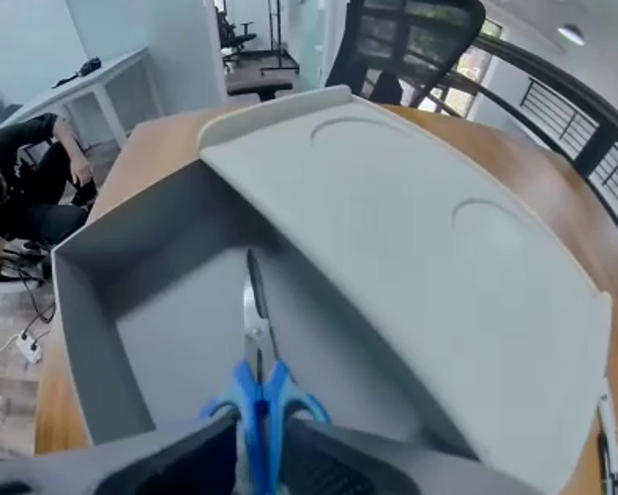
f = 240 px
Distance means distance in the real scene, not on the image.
Now find how far pixel x=323, y=399 is from pixel x=111, y=215.
approx. 18 centimetres
Can you tell if pixel x=191, y=402 is closer to the camera than the grey container at x=111, y=314? (Y/N)
Y
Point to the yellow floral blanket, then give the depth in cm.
This photo doesn't show any yellow floral blanket.
